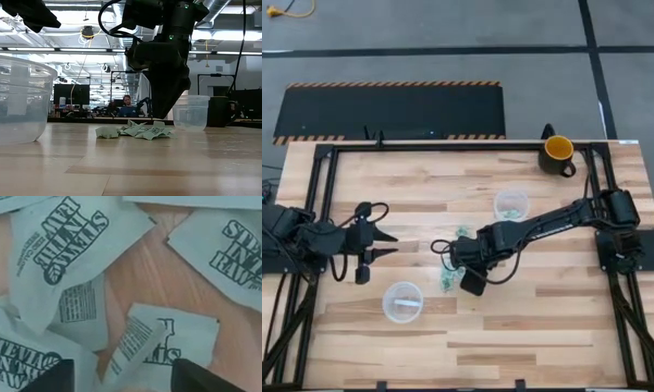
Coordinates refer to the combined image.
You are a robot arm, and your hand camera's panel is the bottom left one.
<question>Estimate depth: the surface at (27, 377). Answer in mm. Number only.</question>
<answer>130</answer>
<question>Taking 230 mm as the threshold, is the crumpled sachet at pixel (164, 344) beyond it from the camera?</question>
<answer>nope</answer>
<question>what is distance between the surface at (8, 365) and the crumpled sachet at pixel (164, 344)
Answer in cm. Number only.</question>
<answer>6.2</answer>
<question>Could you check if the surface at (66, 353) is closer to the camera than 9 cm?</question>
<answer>nope</answer>
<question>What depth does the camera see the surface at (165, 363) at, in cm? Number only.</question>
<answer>13.7</answer>
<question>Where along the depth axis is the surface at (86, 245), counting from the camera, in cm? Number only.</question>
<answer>13.2</answer>
